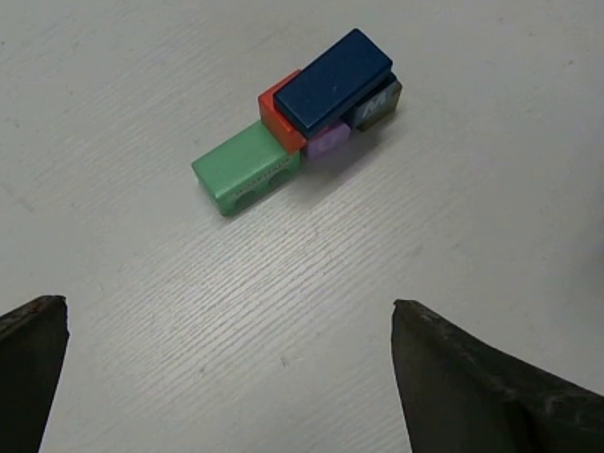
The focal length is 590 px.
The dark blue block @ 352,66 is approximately 3 cm in width.
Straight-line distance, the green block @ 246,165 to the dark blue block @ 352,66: 8 cm.
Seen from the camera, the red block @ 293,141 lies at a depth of 33 cm.
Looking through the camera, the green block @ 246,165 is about 35 cm away.
